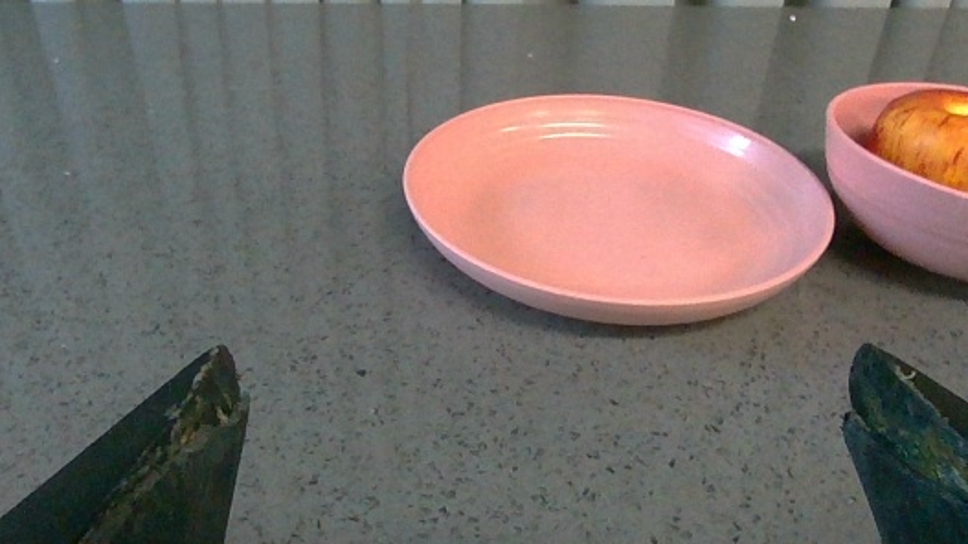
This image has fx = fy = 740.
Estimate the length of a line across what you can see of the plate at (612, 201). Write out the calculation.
Real size ≈ 18.1 cm
Opposite edges: (403, 183), (830, 237)
Size in pixels = √((830 − 403)² + (237 − 183)²) = 430 px
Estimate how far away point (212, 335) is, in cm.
28.3
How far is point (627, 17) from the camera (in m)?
0.68
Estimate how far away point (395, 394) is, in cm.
25.6
